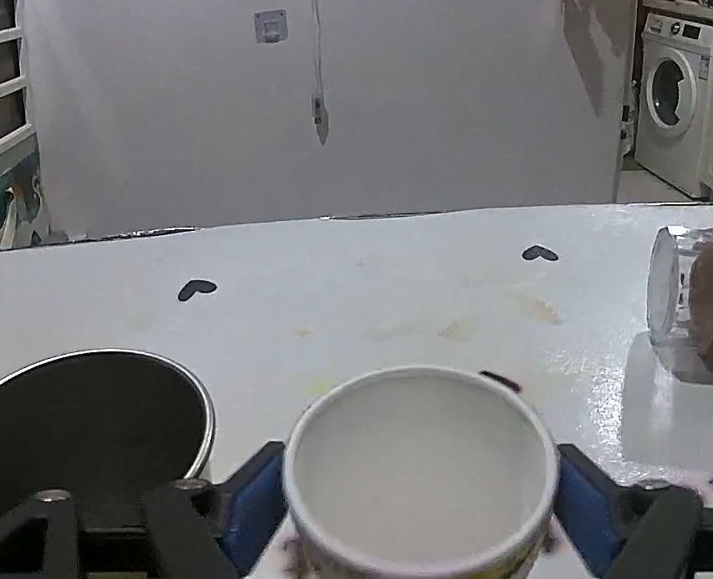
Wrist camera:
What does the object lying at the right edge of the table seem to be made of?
Clear plastic or glass
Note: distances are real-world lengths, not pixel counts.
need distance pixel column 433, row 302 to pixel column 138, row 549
0.330 m
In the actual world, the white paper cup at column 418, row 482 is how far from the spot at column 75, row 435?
0.109 m
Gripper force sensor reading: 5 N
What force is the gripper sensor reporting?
5 N
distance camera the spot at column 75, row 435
0.180 m
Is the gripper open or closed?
The gripper is partly open, with its jaws on either side of a white cup.
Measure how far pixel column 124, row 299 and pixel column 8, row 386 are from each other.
0.275 m
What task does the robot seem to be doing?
Picking up or moving a cup
